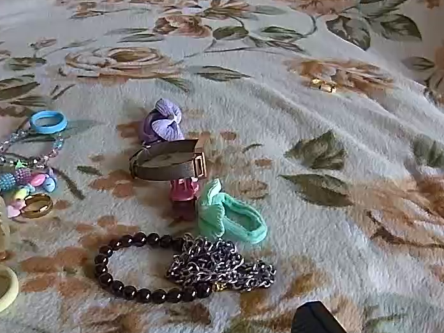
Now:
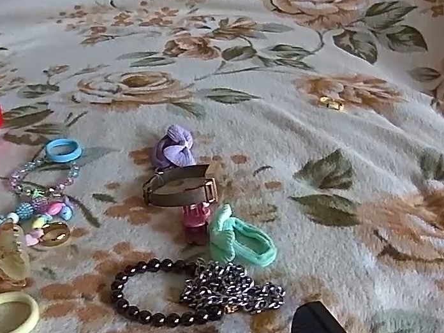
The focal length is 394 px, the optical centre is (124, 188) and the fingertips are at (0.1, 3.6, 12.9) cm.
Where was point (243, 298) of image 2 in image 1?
[233, 275]
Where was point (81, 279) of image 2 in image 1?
[63, 252]
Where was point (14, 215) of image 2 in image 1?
out of view
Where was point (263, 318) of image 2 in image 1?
[253, 297]
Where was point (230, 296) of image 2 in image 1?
[219, 273]
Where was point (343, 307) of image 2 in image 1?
[336, 288]
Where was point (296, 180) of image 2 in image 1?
[287, 158]
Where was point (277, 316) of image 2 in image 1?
[268, 295]
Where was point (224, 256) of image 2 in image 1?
[213, 232]
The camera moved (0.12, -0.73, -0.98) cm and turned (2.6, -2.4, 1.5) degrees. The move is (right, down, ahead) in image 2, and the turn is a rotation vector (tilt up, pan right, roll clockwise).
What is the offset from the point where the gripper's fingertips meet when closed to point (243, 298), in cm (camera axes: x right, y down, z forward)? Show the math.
Match in image 1: (233, 275)
Lens distortion: too large to triangulate
Depth by eye ≈ 20.6 cm
Right of the camera ≈ 6.6 cm
Down from the camera ≈ 6.1 cm
Offset = (right, down, depth) - fingertips = (6.6, 6.1, 20.6) - (0.1, 3.6, 12.9) = (6.5, 2.5, 7.7) cm
Would closing now pinch that exact spot? no
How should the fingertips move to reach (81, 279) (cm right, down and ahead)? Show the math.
Match in image 1: (63, 252)
Lens distortion: small
With the camera's turn undone = (63, 252) rotated by (-2.6, 2.4, -1.5) degrees = (81, 271)
Shift in y = 271 - 279 = -8 px, too small to triangulate
Depth by eye ≈ 23.4 cm
Right of the camera = (x - centre x) * depth / focal length = (81 - 124) * 23.4 / 394 = -2.6 cm
Down from the camera = (y - centre y) * depth / focal length = (279 - 188) * 23.4 / 394 = 5.4 cm
Offset = (right, down, depth) - fingertips = (-2.6, 5.4, 23.4) - (0.1, 3.6, 12.9) = (-2.7, 1.8, 10.5) cm
Would closing now pinch that exact spot? no
